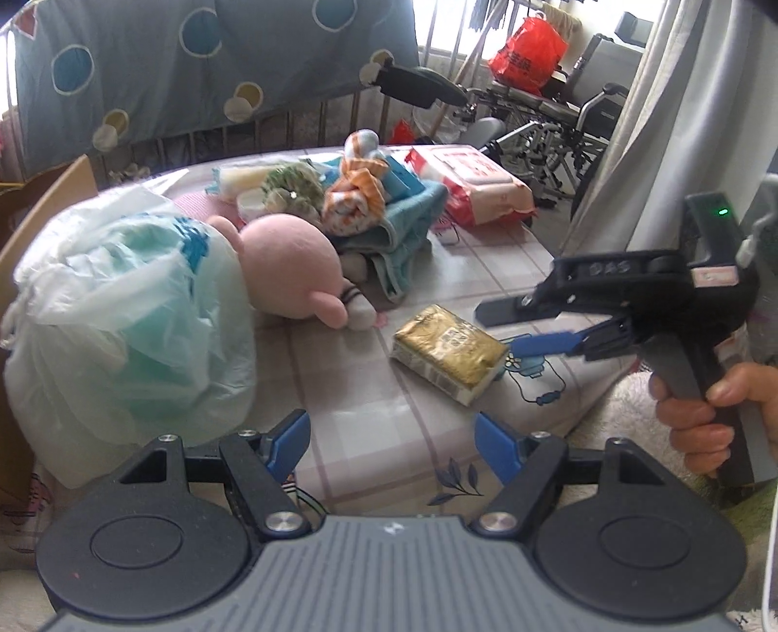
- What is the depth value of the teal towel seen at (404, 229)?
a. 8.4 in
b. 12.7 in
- b.
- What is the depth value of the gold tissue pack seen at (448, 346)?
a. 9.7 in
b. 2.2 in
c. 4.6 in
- a.
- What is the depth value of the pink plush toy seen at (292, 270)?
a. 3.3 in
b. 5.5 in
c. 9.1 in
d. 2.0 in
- c.
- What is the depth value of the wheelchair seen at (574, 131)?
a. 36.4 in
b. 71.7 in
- a.
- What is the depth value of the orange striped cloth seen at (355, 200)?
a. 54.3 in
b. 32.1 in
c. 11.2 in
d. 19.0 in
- c.
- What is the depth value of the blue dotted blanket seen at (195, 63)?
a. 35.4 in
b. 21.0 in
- a.
